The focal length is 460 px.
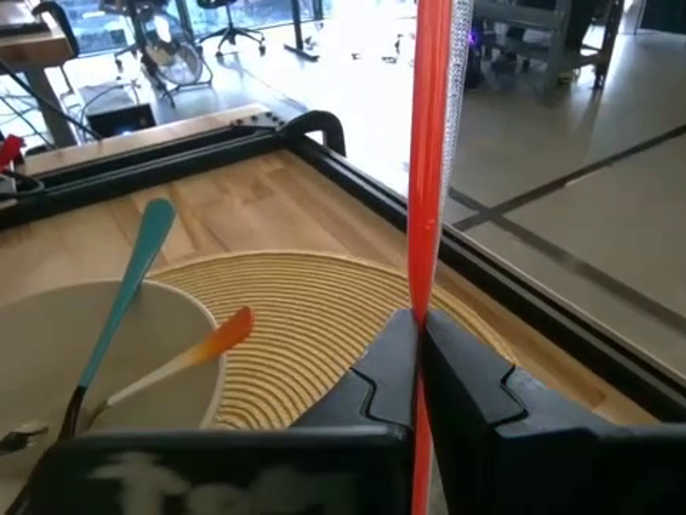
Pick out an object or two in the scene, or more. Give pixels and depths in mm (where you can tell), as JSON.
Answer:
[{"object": "teal utensil", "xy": [130, 279], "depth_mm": 278}, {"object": "thin red utensil", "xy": [429, 143]}]

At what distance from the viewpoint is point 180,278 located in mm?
389

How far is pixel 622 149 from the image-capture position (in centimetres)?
252.7

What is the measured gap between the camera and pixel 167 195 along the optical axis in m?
0.512

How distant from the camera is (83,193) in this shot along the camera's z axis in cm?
50.2

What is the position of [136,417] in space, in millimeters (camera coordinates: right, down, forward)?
(-116, 90, 272)

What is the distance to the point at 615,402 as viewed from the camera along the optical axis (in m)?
0.258

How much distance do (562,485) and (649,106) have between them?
150.57 inches

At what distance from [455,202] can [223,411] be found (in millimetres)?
2058

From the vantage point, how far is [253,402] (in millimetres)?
284

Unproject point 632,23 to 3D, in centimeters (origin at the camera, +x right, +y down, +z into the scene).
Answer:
(296.4, -239.9, 444.8)

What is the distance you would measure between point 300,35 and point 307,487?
204.45 inches

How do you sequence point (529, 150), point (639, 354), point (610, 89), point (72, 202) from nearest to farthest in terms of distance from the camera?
point (639, 354) < point (72, 202) < point (529, 150) < point (610, 89)

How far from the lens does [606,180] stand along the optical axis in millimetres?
2261

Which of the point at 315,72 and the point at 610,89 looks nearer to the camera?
the point at 610,89

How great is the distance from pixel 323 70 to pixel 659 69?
9.525 feet

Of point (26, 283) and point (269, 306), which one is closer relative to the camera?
point (269, 306)

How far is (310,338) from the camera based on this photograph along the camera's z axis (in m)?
0.322
